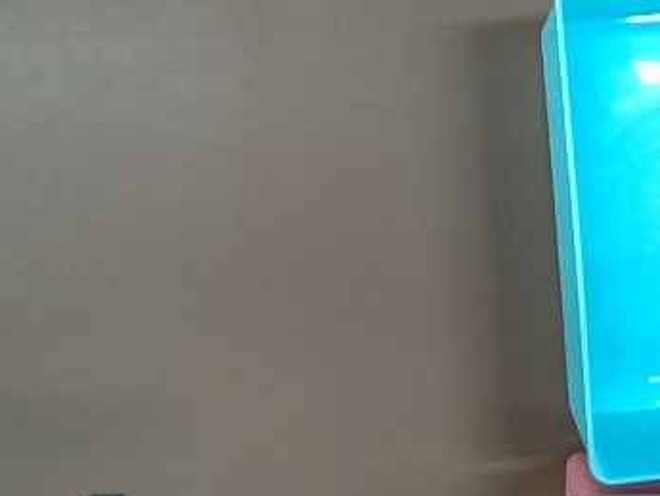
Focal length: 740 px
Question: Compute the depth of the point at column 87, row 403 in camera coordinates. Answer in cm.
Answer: 59 cm.

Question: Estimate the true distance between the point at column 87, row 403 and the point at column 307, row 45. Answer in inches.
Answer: 13 in.

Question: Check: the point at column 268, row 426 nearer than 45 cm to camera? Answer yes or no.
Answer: No.

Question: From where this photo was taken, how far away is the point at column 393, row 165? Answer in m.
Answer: 0.55 m.

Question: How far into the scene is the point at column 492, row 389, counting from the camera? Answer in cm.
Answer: 56 cm.

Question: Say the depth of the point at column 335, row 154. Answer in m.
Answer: 0.55 m.

